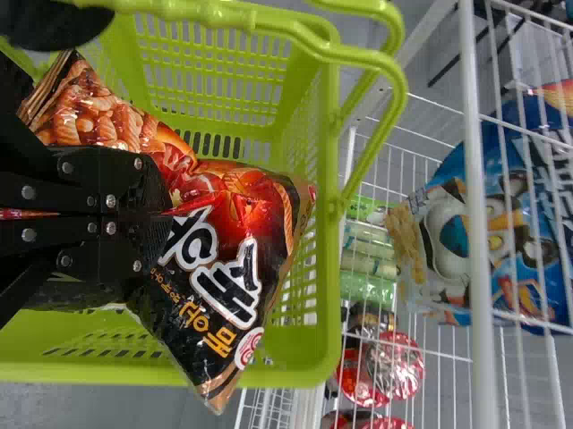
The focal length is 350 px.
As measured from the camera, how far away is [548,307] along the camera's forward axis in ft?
1.148

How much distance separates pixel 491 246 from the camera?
403mm

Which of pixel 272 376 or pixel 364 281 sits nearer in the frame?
pixel 272 376

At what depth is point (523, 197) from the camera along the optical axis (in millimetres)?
387

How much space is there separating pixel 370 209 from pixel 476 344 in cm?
60.6

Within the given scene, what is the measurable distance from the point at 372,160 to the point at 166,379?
0.668 ft

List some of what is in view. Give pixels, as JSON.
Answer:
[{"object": "green basket", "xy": [327, 305]}, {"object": "dark snack bag", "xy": [237, 201]}]

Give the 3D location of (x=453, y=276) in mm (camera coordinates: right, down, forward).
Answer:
(198, 79, 428)

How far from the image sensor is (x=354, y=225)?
0.772 metres

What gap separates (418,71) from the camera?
1765 mm

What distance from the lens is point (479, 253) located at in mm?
238

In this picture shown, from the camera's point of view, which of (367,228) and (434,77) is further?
(434,77)

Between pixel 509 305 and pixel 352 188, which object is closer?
pixel 352 188

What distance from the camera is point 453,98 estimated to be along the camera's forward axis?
69.01 inches

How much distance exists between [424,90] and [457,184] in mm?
1465

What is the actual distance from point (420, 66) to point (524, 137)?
1.602 metres

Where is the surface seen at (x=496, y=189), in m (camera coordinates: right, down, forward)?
(0.243, -0.028, 0.414)

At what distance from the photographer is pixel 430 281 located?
1.498ft
